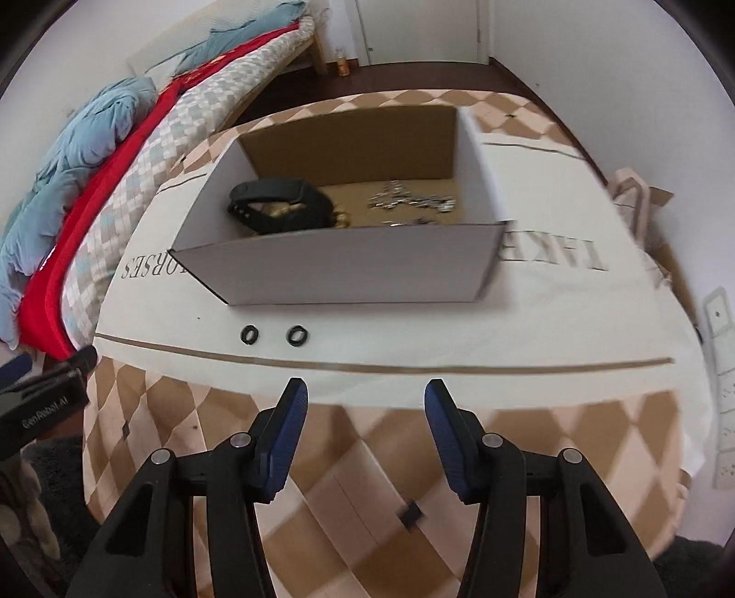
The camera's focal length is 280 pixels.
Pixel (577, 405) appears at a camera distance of 12.7 cm.
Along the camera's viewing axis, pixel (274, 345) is 17.5 cm out.
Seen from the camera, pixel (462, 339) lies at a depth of 15.7 cm.
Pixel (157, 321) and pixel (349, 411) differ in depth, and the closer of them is pixel (349, 411).
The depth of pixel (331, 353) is 16.7 cm.
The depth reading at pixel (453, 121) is 16.2 cm.
